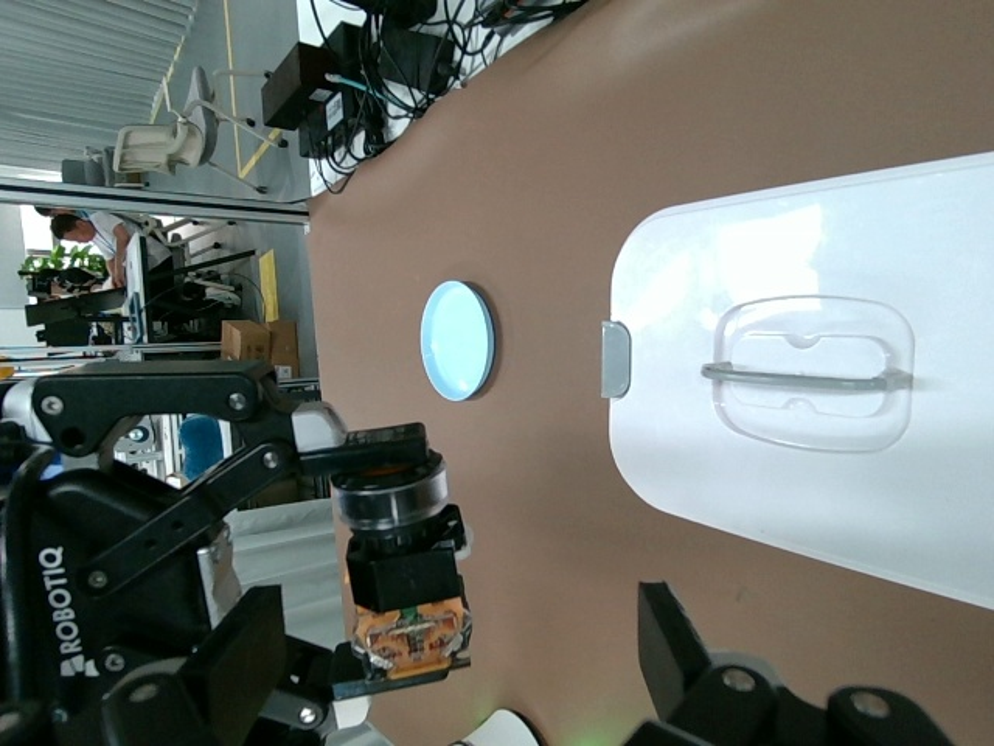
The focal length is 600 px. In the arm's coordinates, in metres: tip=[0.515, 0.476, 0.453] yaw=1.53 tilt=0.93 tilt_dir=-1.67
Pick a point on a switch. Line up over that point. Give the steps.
Switch: pixel (406, 583)
Spot straight below the gripper: (895, 450)
Gap right in the image ≈ -0.022 m
Gap up in the image ≈ -0.002 m
Image right, in the arm's axes = (cos(yaw), sin(yaw)) = (cos(1.53), sin(1.53)) = (0.041, 0.999)
Image up, in the arm's axes = (-sin(yaw), cos(yaw)) = (-0.999, 0.041)
Move = gap right × image right + gap up × image up = -0.022 × (0.041, 0.999) + (-0.002) × (-0.999, 0.041) = (0.001, -0.022) m
Goal = tip + move = (0.515, 0.476) + (0.001, -0.022) = (0.516, 0.454) m
Length of the move = √(0.001² + (-0.022)²) = 0.022 m
Lined up to begin with (within 0.02 m)? 0.022 ≥ 0.02, so no
